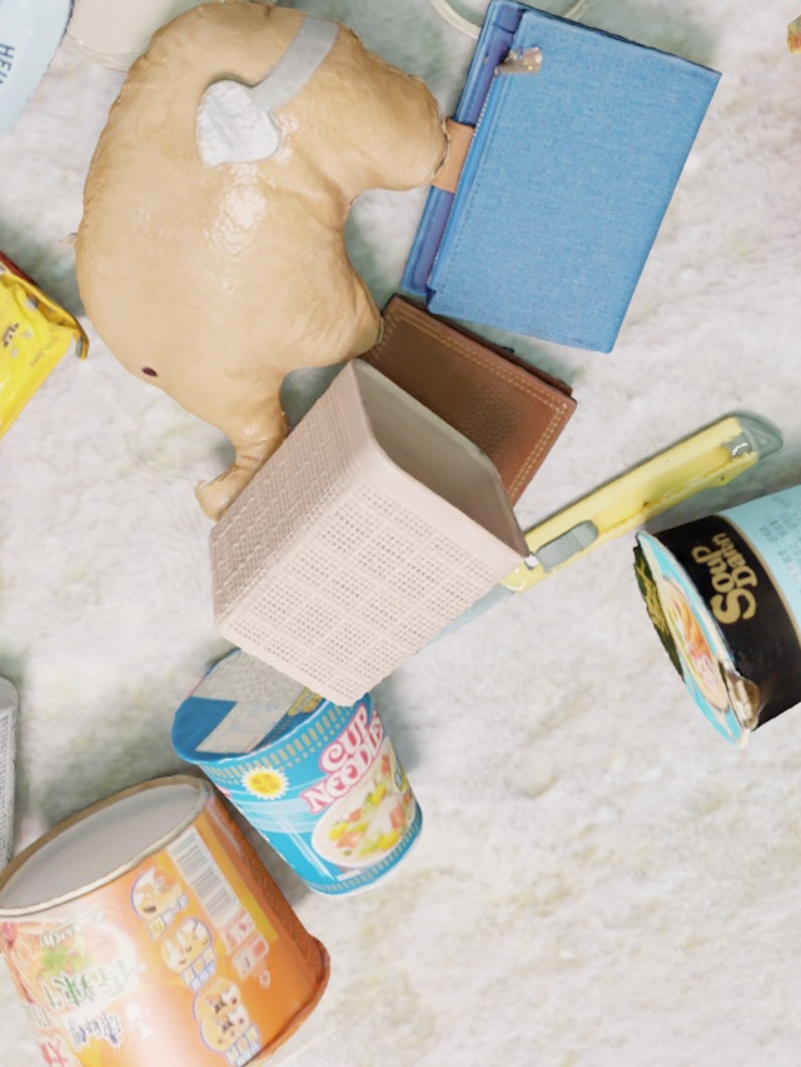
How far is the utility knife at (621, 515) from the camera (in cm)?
66.7
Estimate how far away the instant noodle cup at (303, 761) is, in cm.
66.4
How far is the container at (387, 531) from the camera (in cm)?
58.7
